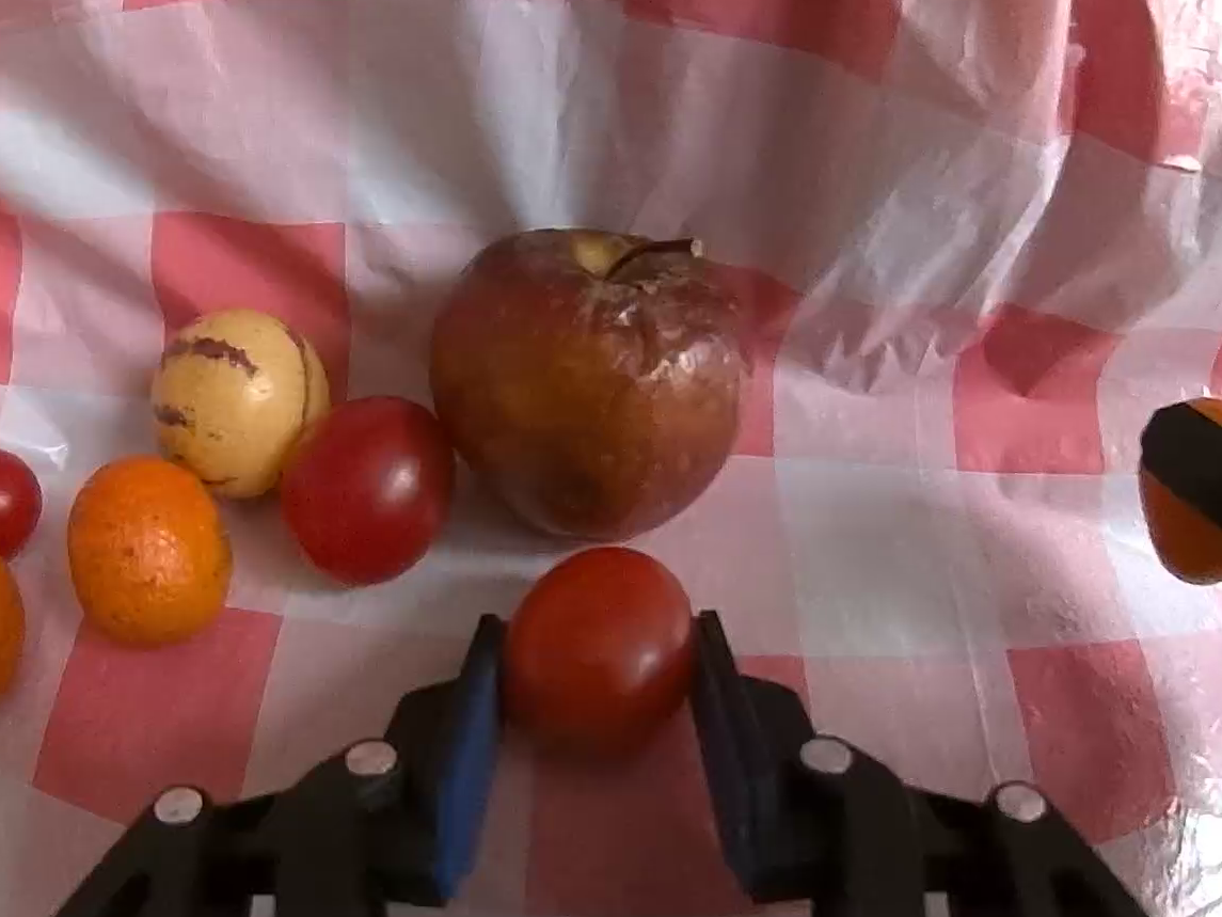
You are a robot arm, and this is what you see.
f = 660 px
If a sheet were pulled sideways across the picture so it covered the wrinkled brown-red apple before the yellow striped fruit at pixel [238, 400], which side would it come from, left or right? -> Right.
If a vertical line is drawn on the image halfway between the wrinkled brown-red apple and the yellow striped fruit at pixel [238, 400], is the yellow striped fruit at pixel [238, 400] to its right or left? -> Left.
